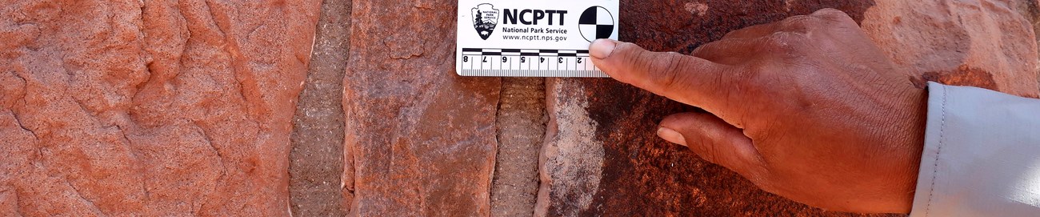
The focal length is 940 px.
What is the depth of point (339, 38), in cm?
49.8
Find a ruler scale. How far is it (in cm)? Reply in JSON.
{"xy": [526, 62], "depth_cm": 49.6}
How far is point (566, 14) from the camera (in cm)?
50.3
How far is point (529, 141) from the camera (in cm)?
51.2
